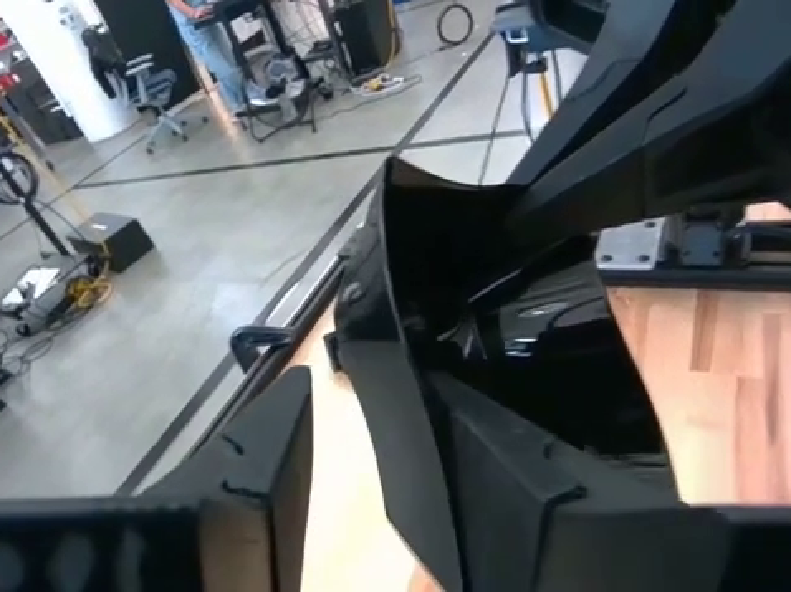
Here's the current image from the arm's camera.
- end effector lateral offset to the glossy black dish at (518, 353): right: 4.2 cm
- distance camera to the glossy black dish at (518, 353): 14.4 cm
